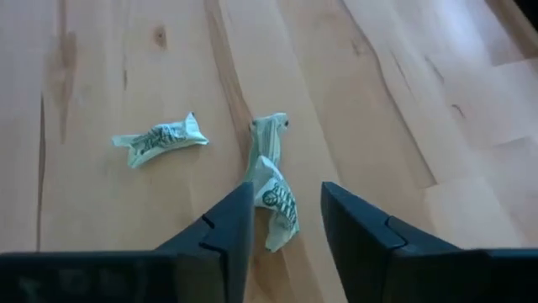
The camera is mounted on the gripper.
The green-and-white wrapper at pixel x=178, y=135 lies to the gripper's left.
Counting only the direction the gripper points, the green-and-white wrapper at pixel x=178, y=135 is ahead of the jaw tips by 6 centimeters.
